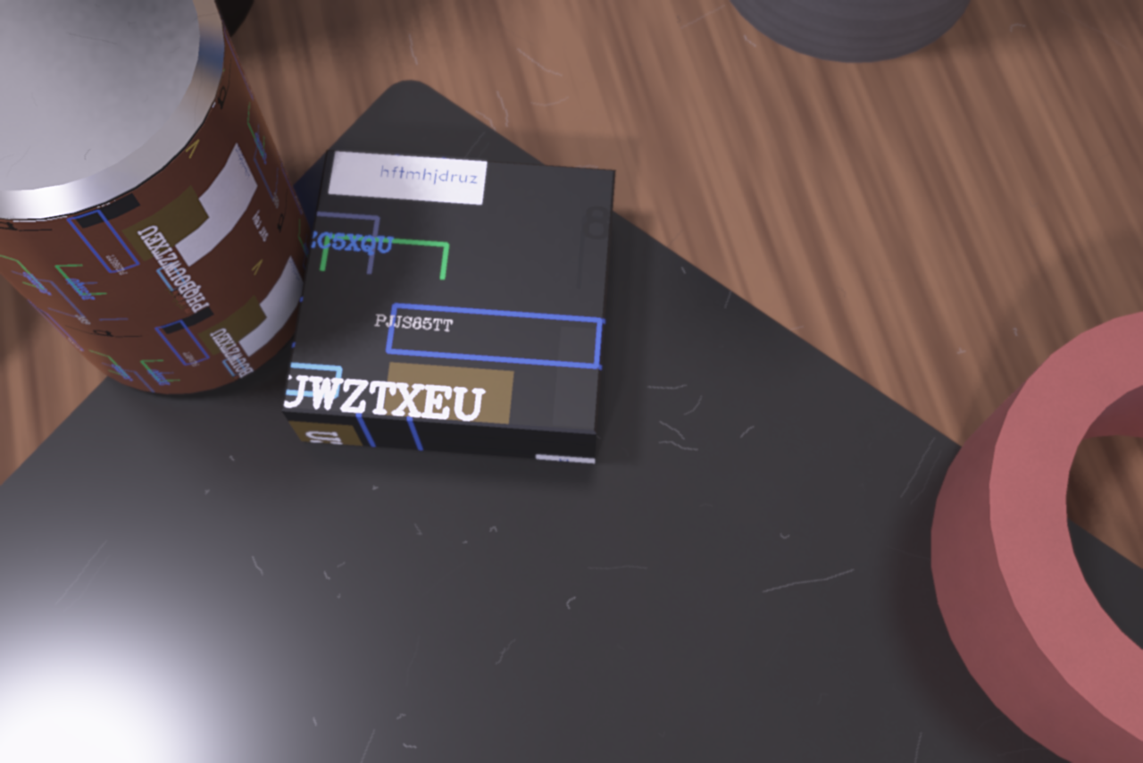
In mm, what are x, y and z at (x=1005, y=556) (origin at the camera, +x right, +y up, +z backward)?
(100, -40, -275)

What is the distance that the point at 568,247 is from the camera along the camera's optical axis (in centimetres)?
32.6

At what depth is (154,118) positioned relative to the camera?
24.3 cm

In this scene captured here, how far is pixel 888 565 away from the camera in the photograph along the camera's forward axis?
322 millimetres

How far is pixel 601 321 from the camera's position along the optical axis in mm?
318

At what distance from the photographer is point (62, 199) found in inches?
9.39

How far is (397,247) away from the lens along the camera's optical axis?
1.068 feet

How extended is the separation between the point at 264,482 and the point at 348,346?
0.047 m

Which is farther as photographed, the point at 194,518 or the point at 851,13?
the point at 851,13

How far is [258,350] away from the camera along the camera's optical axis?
0.329 metres

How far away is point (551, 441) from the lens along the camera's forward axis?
316mm

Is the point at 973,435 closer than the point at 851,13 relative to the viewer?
Yes

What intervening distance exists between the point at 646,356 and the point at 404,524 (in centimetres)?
8.3

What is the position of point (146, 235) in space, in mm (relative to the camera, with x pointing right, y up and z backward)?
(-91, 31, -257)

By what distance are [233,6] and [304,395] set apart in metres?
0.142

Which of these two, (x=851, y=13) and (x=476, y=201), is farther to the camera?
(x=851, y=13)

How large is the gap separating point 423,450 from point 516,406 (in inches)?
1.50
